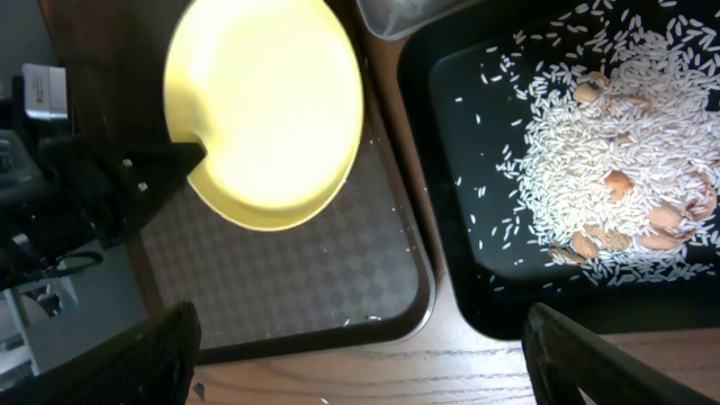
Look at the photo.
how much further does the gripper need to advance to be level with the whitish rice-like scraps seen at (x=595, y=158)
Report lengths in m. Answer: 0.133 meters
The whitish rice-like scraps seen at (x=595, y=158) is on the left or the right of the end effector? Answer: right
